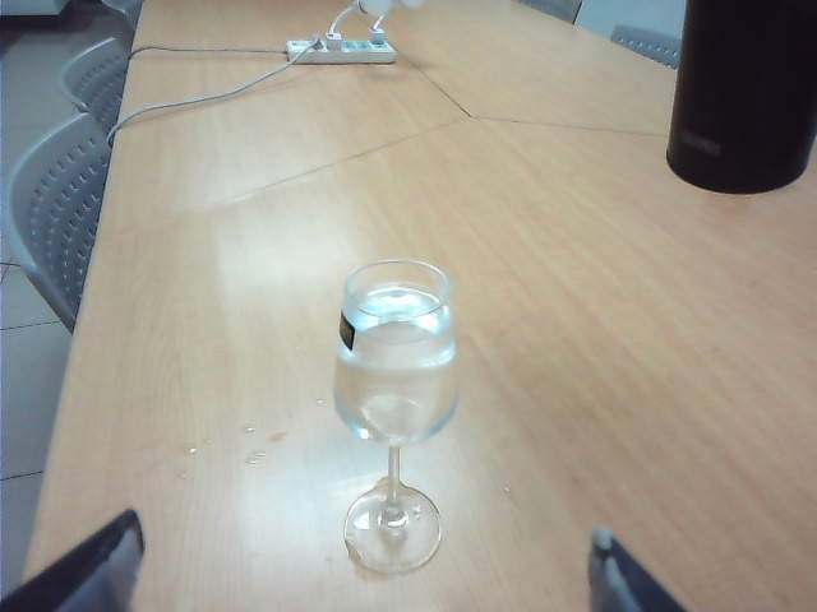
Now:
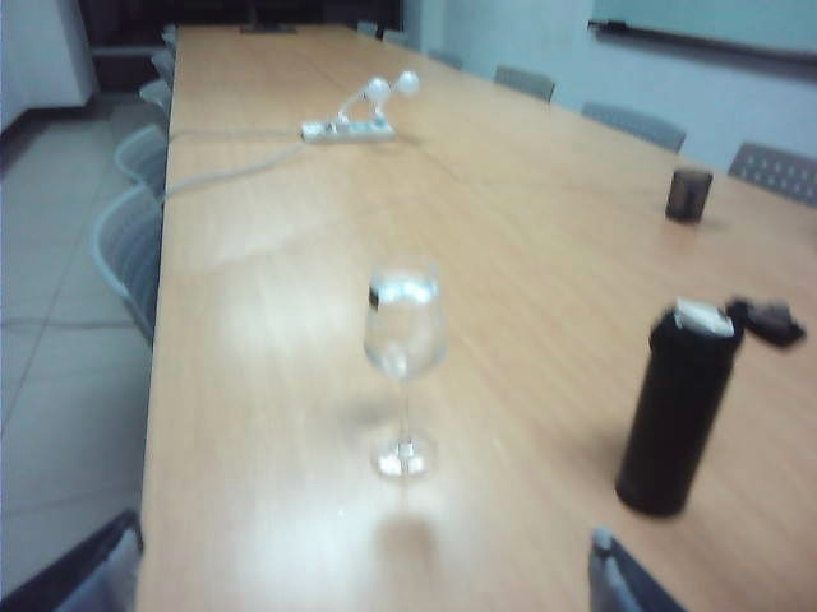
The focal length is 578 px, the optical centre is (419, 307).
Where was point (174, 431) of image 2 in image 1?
[81, 467]
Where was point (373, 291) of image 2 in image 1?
[347, 318]
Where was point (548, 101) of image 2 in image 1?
[573, 22]
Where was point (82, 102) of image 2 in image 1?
[57, 11]
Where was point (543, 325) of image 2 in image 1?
[573, 317]
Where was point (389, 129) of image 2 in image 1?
[390, 49]
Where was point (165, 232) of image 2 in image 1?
[110, 173]
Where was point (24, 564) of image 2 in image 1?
out of view
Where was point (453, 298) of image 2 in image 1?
[460, 275]
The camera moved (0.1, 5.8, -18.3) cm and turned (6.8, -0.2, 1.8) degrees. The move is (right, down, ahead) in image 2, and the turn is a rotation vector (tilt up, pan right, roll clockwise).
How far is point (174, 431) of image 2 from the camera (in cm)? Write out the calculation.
In image 1: (81, 467)
Lens distortion: small
Corrected for the turn = (81, 467) rotated by (-6.8, 0.2, -1.8) degrees = (76, 554)
Shift in y = 554 - 431 = 123 px
Pixels from centre = 554 - 307 = 247 px
Depth = (focal length * move down - pixels from centre * move ahead) / shift = (578 * 5.8 - 247 * (-18.3)) / 123 = (3352.4 - (-4520.1)) / 123 = 7872.5 / 123 = 64.0 cm
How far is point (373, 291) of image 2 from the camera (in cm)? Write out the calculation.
In image 1: (347, 318)
Lens distortion: small
Corrected for the turn = (347, 318) rotated by (-6.8, 0.2, -1.8) degrees = (350, 389)
Shift in y = 389 - 291 = 98 px
Pixels from centre = 389 - 307 = 82 px
Depth = (focal length * move down - pixels from centre * move ahead) / shift = (578 * 5.8 - 82 * (-18.3)) / 98 = (3352.4 - (-1500.6)) / 98 = 4853 / 98 = 49.5 cm
